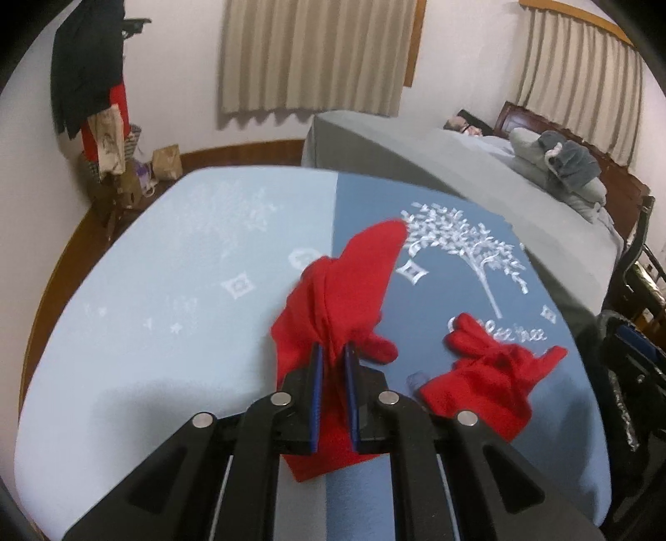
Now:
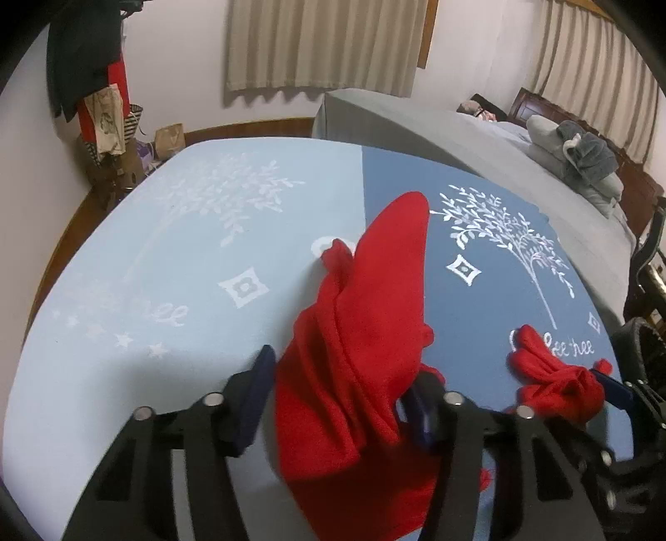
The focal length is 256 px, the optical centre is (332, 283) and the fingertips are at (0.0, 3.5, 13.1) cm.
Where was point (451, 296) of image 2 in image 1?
[396, 293]
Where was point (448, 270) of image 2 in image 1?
[396, 273]
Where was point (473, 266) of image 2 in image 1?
[421, 268]
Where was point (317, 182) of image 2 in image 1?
[299, 207]
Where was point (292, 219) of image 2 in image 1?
[277, 236]
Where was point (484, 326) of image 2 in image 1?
[423, 314]
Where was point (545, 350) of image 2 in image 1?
[482, 332]
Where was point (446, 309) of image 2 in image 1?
[390, 301]
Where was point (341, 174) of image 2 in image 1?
[317, 200]
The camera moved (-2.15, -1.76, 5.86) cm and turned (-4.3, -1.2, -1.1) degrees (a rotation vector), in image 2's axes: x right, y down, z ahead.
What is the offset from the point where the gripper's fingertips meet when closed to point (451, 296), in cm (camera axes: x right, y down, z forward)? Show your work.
Same point in image 1: (396, 293)
Lens distortion: too large to triangulate
Depth ~ 16.9 cm
Right of the camera ~ 8.4 cm
Down from the camera ~ 0.9 cm
From the fingertips = (right, down, depth) - fingertips = (8.4, 0.9, 16.9) - (0.0, 3.5, 13.1) = (8.4, -2.6, 3.8) cm
Between the fingers? no
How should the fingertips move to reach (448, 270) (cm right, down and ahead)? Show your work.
Same point in image 1: (396, 273)
Lens distortion: too large to triangulate
Depth ~ 18.6 cm
Right of the camera ~ 9.0 cm
Down from the camera ~ -1.0 cm
From the fingertips = (right, down, depth) - fingertips = (9.0, -1.0, 18.6) - (0.0, 3.5, 13.1) = (9.0, -4.5, 5.5) cm
Between the fingers? no
